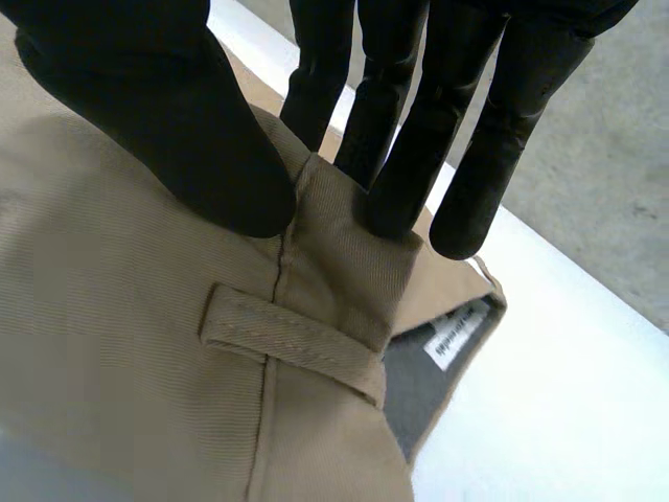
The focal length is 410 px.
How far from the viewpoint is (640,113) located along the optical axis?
520mm

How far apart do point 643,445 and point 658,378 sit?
0.162 meters

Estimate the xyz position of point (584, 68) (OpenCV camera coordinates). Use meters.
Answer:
(0.332, -0.234, 0.533)

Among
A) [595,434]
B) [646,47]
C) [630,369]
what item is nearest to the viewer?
[595,434]

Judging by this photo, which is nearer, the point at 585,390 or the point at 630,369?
the point at 585,390

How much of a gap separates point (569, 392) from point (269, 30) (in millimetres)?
676

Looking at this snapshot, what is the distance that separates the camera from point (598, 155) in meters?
0.554

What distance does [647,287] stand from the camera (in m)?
0.572

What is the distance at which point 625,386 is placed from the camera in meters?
0.365

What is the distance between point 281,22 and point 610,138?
545 mm

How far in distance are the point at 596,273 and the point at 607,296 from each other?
0.175 ft

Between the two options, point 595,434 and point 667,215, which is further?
point 667,215

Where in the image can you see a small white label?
(453, 336)

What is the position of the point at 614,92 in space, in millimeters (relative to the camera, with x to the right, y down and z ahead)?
(366, -200, 526)

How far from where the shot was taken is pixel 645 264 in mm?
565

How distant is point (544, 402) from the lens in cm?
27.8

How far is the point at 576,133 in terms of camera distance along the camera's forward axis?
558mm

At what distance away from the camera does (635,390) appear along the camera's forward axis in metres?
0.371
